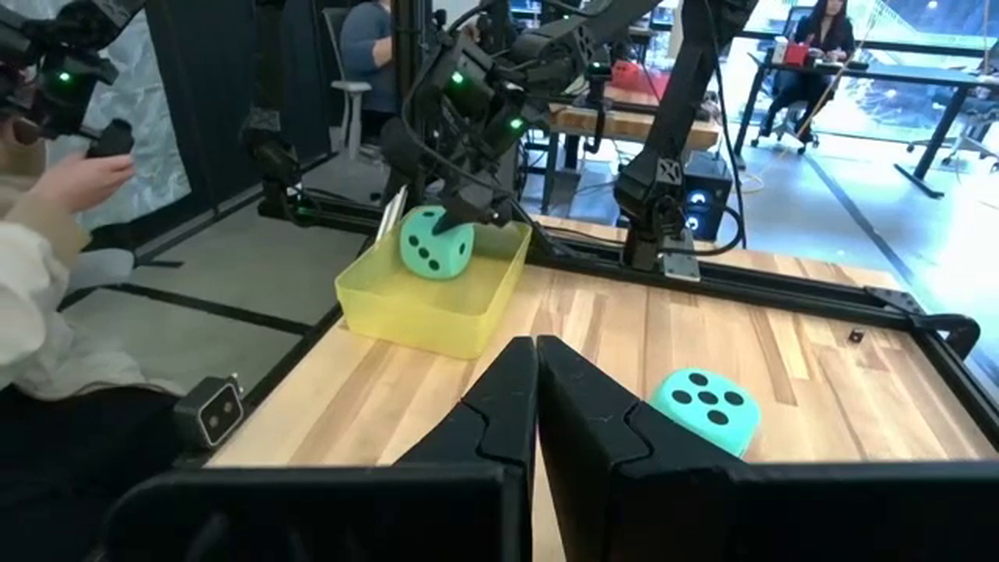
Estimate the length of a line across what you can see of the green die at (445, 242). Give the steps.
Actual size ≈ 10.2 cm
Opposite edges: (400, 242), (472, 242)
Size in pixels = 472 − 400 = 72 px
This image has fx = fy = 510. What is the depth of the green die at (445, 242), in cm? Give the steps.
Distance = focal length × actual size ÷ size in pixels = 510 × 10.2 ÷ 72 = 72.2 cm
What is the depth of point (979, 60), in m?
3.56
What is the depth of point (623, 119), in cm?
156.4
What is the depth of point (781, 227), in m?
2.98
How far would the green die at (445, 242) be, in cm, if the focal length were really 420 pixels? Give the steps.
Distance = focal length × actual size ÷ size in pixels = 420 × 10.2 ÷ 72 = 59.5 cm
